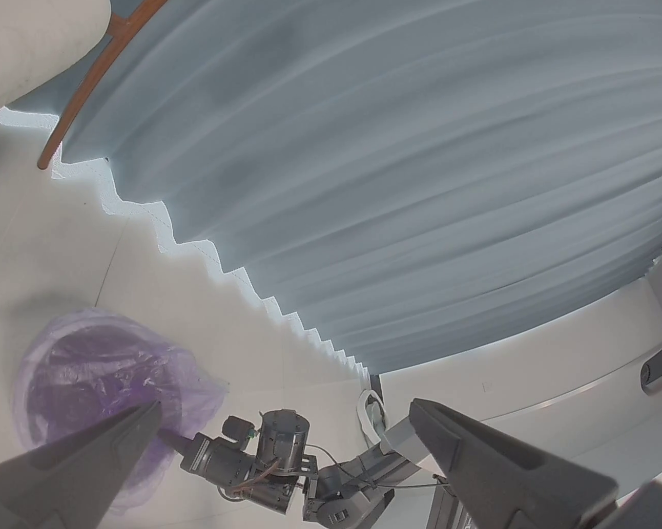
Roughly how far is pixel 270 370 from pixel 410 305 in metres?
0.71

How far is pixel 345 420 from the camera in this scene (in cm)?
149.2

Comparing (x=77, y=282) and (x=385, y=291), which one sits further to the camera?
(x=385, y=291)

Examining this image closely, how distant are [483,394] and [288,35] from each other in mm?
2393

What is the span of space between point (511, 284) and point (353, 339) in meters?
0.90

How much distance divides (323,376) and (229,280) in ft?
2.64

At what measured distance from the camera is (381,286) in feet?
3.63

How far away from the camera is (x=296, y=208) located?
30.55 inches

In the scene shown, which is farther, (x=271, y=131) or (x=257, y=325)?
(x=257, y=325)

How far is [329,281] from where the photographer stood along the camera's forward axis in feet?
3.40

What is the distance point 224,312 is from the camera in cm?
84.9

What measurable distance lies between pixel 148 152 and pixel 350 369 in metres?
1.78

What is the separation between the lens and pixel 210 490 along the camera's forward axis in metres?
0.52

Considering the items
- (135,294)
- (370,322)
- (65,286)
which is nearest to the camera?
(65,286)

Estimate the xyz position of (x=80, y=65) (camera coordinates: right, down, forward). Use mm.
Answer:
(-513, -452, 328)

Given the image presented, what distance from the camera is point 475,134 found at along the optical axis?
62.9 cm

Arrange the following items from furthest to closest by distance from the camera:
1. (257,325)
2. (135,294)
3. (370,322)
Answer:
(370,322)
(257,325)
(135,294)

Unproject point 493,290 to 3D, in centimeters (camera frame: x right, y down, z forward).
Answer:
(82.6, 12.0, 126.3)

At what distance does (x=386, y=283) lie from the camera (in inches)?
43.23

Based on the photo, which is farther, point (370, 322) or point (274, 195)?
point (370, 322)

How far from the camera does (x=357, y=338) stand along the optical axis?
151.6cm

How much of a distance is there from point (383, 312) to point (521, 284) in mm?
751

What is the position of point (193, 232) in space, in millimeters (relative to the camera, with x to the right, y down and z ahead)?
(-386, -96, 686)
